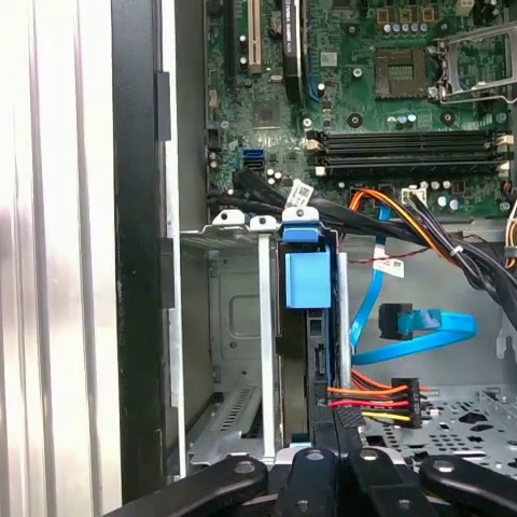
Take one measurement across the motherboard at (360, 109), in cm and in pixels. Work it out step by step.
Real size ≈ 24.5 cm
Edge pixels: (207, 109), (508, 109)
Apparent size = 508 − 207 = 301 px
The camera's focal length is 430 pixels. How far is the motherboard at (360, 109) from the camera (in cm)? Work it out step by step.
Depth = focal length × real size / apparent size = 430 × 24.5 / 301 = 35.0 cm
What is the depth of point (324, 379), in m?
0.21
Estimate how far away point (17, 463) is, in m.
0.37
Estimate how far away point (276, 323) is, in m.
0.21
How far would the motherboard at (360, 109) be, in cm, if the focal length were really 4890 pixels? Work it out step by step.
Depth = focal length × real size / apparent size = 4890 × 24.5 / 301 = 398.0 cm
